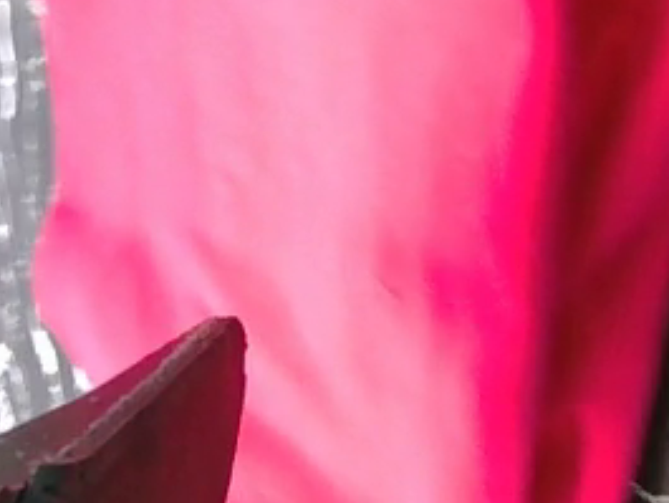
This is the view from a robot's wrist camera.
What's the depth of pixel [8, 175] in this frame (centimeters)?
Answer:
47.1 centimeters.
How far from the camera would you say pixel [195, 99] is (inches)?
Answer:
9.0 inches.
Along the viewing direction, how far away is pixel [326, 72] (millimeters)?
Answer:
172 millimeters.
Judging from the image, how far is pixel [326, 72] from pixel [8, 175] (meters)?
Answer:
0.331 meters.
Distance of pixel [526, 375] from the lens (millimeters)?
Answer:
146 millimeters.
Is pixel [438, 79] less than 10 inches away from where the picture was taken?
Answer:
Yes.
